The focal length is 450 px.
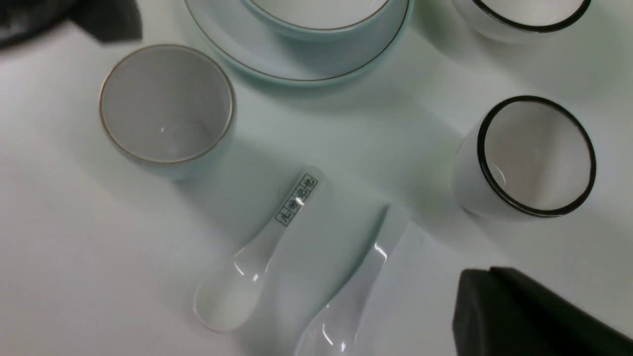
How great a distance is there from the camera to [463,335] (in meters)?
0.098

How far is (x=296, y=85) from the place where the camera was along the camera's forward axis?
33.8 cm

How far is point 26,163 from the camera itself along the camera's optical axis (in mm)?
312

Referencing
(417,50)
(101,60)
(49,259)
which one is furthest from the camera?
(417,50)

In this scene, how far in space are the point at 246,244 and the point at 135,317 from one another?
85mm

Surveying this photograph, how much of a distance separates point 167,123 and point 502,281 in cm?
28.6

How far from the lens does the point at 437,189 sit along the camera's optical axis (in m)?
0.351

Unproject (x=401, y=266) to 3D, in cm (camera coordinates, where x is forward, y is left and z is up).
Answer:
(33.2, -5.6, -5.9)

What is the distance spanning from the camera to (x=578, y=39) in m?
0.408

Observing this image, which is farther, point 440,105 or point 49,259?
point 440,105

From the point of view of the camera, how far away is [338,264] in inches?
12.80

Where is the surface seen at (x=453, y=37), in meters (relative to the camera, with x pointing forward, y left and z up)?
(0.388, -0.111, 0.129)

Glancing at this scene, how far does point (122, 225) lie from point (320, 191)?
0.140m

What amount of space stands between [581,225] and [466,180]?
0.133 m

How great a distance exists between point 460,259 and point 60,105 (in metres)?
0.315

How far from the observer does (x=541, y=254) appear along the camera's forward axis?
350mm

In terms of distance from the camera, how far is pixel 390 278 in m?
0.328

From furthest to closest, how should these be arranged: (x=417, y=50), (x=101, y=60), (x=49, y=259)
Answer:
(x=417, y=50)
(x=101, y=60)
(x=49, y=259)

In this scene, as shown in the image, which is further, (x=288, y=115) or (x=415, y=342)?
(x=288, y=115)

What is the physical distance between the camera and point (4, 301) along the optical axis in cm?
28.9

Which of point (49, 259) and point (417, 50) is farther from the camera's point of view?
point (417, 50)

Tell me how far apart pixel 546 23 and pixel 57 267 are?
1.294 feet

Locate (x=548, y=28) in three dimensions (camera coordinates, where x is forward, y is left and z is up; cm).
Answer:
(33.5, -16.5, 11.7)
